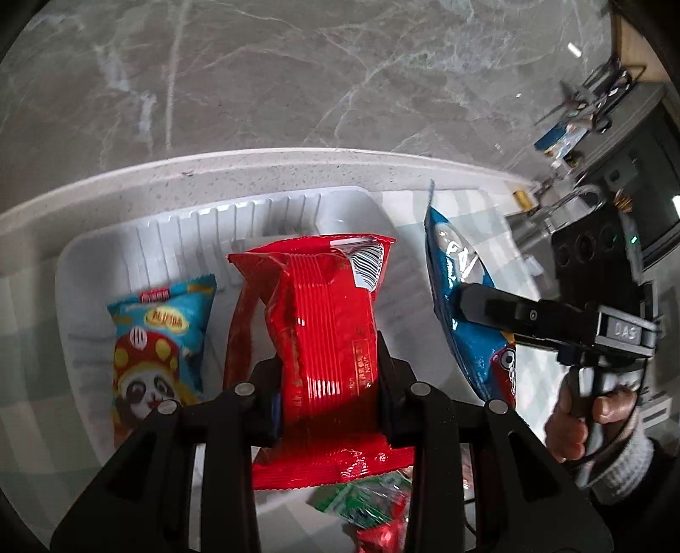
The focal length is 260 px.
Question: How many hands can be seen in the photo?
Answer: One hand can be seen.

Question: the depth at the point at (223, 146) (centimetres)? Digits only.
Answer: 17.0

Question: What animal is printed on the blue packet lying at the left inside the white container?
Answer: Panda

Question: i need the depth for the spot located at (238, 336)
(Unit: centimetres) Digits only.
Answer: 15.8

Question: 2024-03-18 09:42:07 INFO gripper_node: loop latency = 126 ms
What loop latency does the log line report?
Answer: The log line reports a loop latency of 126 ms.

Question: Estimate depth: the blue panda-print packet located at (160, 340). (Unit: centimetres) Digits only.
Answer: 13.4

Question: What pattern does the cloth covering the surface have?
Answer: The surface is covered with a pale checked cloth.

